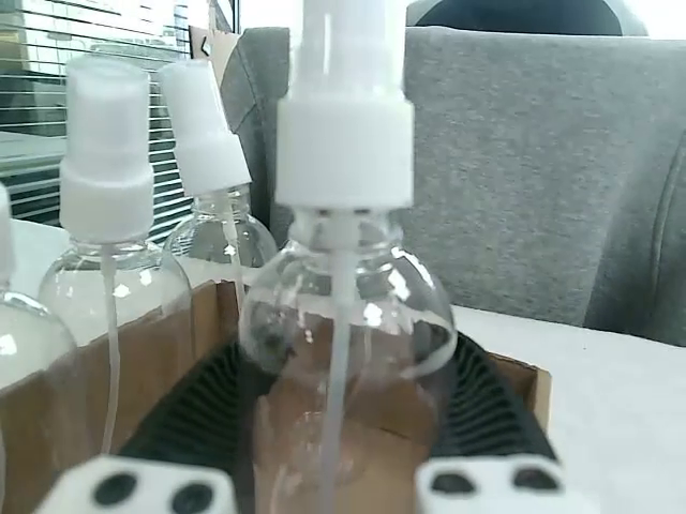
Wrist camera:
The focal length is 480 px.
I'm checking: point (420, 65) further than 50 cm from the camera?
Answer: no
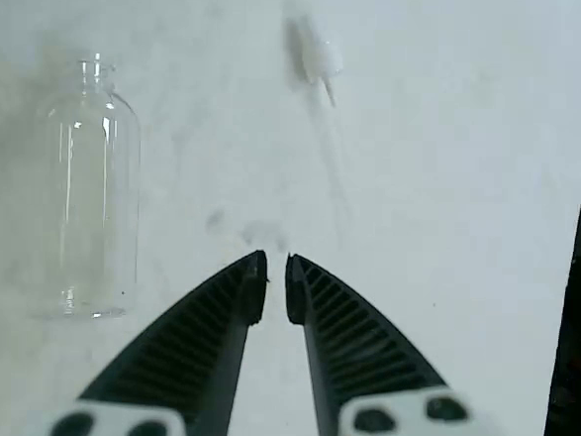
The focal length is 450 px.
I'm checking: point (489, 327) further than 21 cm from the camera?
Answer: yes
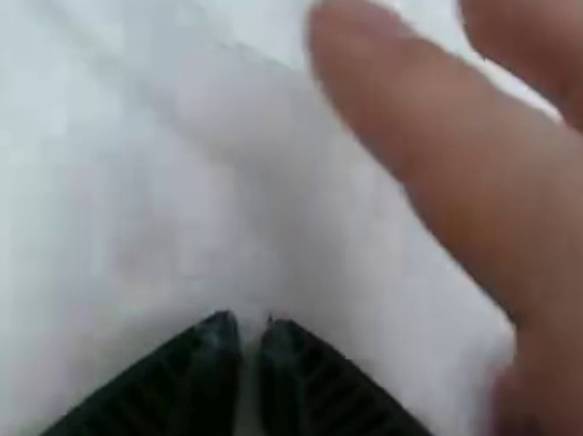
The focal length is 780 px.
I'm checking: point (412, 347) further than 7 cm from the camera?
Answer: yes
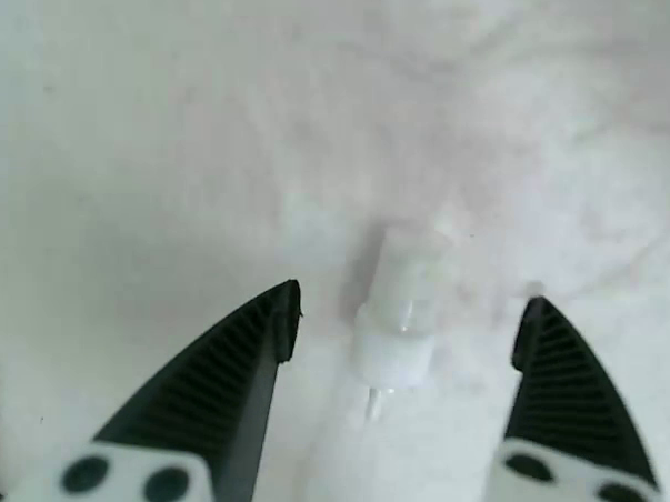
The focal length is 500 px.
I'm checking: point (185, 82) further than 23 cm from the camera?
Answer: no
